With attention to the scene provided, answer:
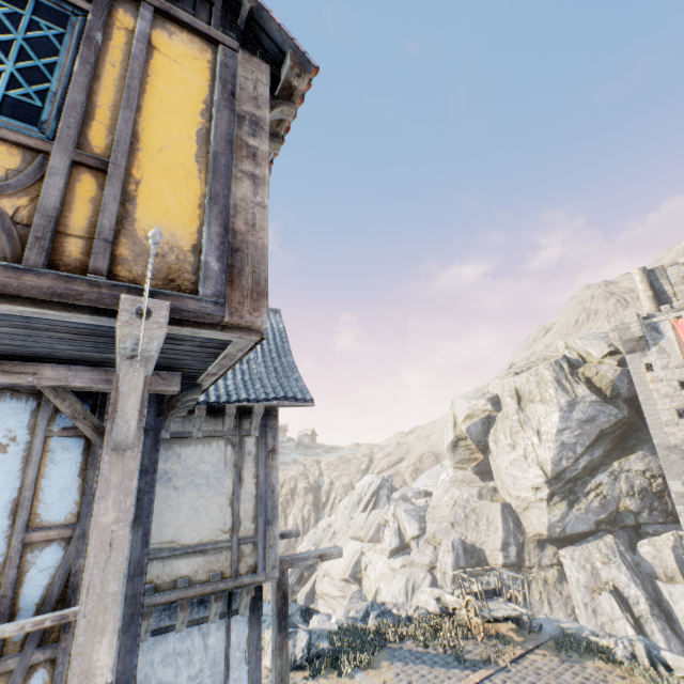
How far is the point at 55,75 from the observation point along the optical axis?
2445mm

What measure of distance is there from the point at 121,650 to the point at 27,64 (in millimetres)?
4742

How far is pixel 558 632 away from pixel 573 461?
19.1 meters

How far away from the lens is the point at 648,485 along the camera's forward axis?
24578mm

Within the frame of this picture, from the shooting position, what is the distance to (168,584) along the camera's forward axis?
17.3 ft

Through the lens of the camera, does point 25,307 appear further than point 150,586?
No

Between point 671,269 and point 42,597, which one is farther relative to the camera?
point 671,269

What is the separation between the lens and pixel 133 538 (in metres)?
3.35

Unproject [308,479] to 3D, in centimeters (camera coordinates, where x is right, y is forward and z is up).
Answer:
(-593, 6022, -2418)

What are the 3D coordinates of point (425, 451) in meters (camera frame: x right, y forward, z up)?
(15.58, 63.50, -20.34)

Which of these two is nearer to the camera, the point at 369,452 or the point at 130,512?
the point at 130,512

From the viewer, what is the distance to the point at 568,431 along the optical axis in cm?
2755

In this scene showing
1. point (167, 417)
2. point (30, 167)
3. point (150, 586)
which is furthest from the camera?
point (150, 586)

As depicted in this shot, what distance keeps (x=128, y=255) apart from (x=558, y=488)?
33.3 metres

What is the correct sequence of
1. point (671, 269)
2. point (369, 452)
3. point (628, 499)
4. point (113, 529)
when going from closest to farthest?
point (113, 529), point (628, 499), point (671, 269), point (369, 452)

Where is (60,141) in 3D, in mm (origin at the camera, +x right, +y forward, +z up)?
(-1888, 2293, 1344)

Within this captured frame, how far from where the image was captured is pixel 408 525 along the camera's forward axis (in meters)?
34.9

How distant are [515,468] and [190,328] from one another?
34.5 metres

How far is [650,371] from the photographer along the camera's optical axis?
24.6 metres

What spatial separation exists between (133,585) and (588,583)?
3165 cm

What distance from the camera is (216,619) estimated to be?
580cm

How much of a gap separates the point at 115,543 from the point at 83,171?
2.68 meters

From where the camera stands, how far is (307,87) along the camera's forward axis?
3.88 metres
